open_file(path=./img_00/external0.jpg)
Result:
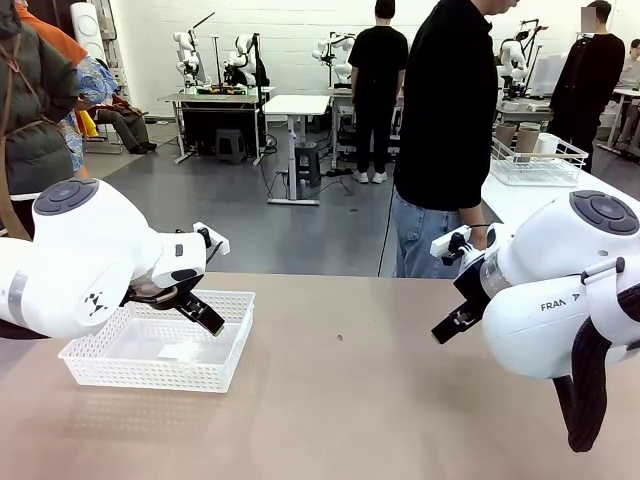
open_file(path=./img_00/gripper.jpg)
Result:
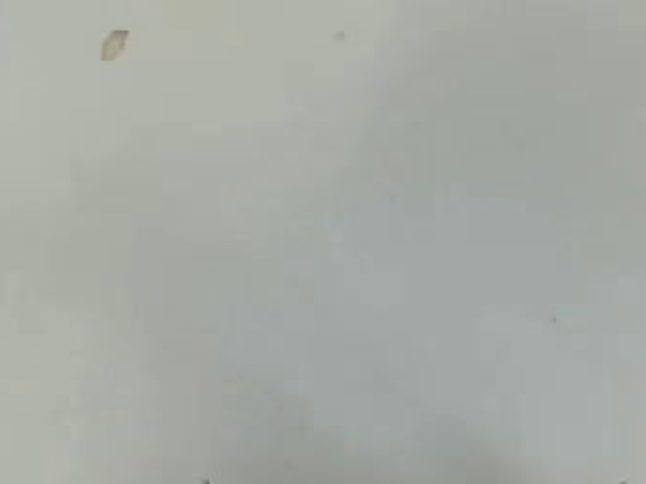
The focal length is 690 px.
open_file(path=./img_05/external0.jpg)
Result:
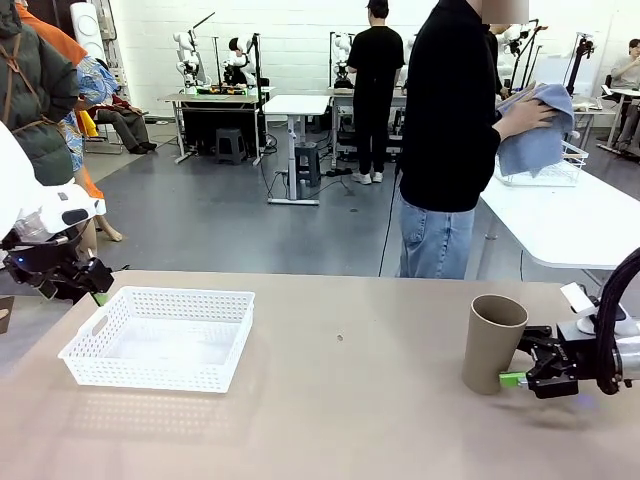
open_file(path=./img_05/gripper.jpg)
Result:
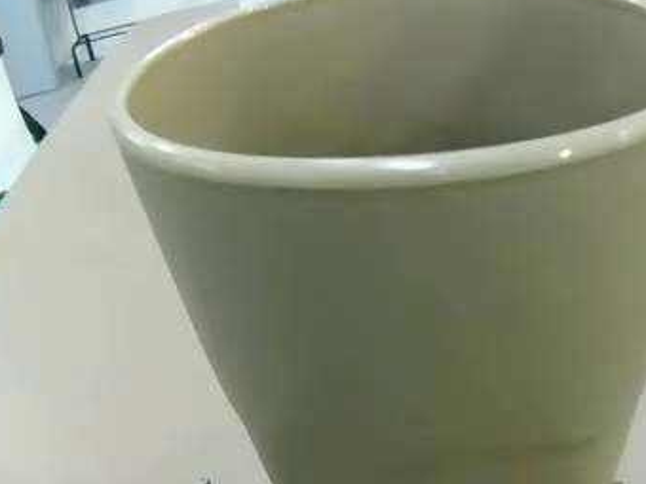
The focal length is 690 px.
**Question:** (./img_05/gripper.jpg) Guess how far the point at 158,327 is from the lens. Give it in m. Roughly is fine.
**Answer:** 0.31m

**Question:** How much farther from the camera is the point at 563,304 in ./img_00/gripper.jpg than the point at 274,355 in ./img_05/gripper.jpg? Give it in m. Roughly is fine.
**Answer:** 0.18m

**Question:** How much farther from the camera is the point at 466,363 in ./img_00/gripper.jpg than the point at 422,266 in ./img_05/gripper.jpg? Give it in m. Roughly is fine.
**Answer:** 0.19m

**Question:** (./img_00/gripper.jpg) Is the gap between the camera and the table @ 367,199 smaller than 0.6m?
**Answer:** Yep

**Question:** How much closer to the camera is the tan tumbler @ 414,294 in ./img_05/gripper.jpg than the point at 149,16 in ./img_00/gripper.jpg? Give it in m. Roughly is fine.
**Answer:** 0.23m

